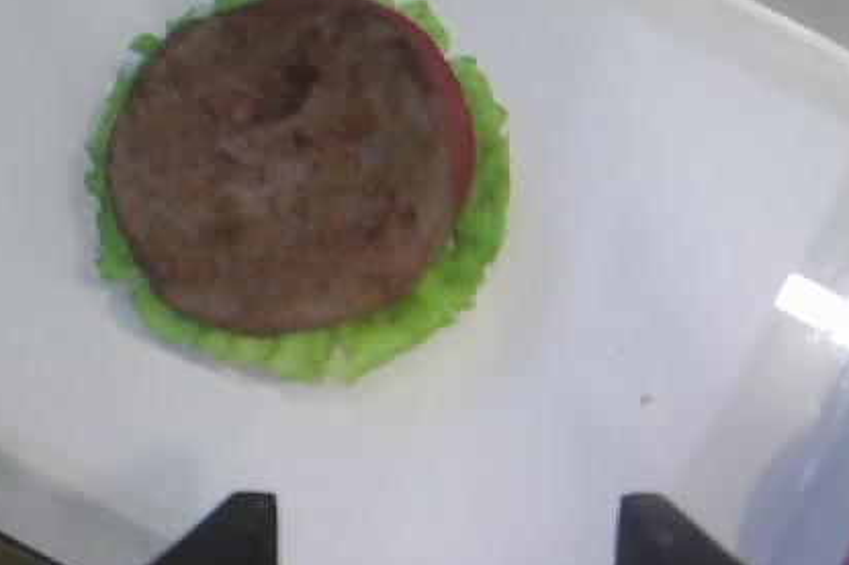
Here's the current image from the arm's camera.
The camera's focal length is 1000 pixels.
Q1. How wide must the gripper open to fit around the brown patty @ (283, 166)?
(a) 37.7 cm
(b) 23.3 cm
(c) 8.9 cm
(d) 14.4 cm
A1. c

